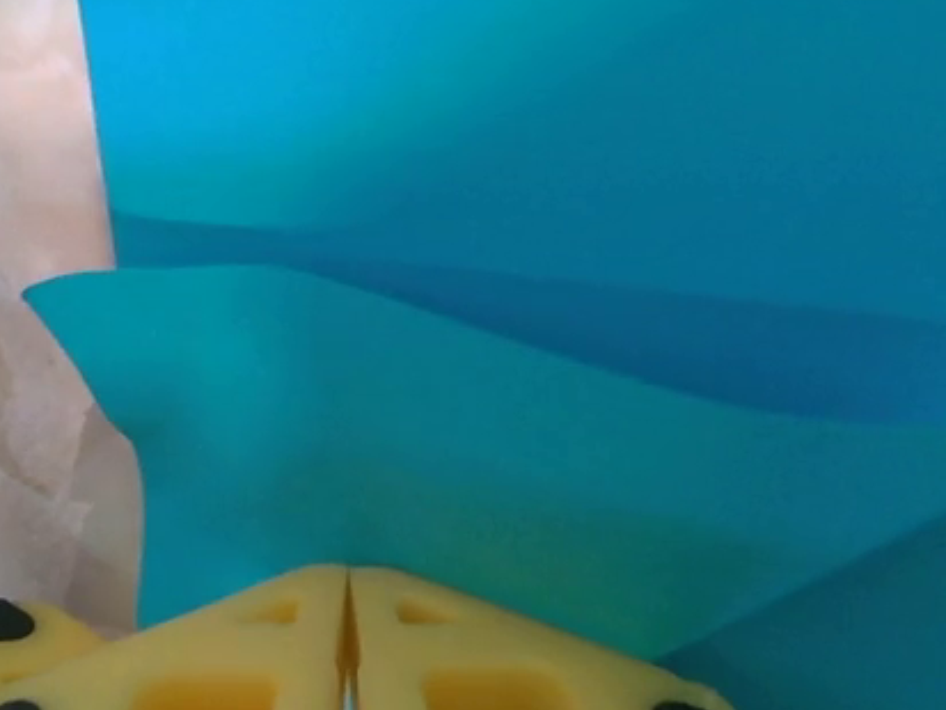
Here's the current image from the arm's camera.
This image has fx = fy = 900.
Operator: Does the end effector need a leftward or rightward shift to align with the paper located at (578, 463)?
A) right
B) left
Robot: A)
